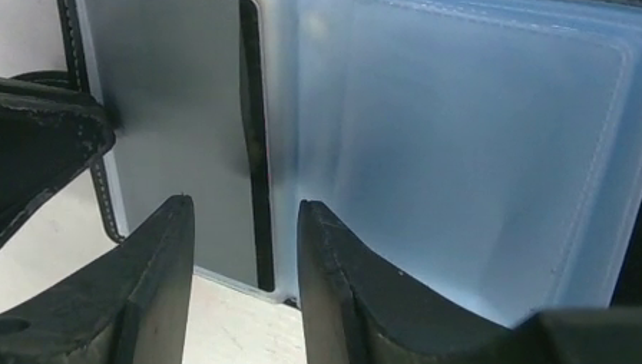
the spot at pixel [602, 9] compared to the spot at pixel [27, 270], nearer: spot at pixel [602, 9]
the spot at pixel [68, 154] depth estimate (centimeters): 16.0
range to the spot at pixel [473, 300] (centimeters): 15.0
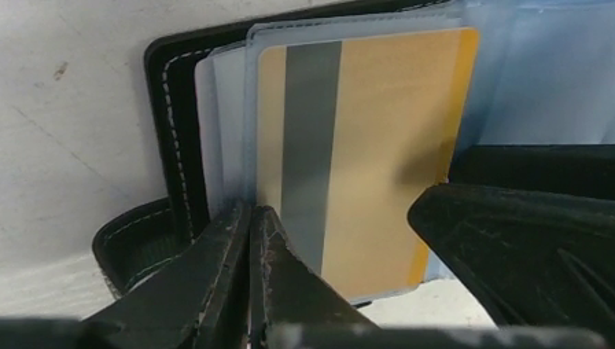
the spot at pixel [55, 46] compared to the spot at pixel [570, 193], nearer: spot at pixel [55, 46]
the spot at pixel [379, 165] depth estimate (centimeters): 15.5
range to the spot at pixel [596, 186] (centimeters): 15.4
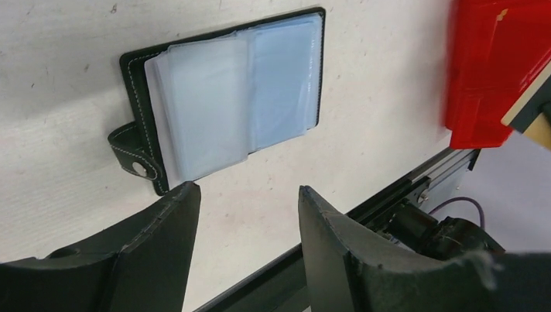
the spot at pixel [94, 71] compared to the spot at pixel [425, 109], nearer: spot at pixel [94, 71]
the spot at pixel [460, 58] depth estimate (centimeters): 42.5
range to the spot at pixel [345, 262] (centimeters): 6.8
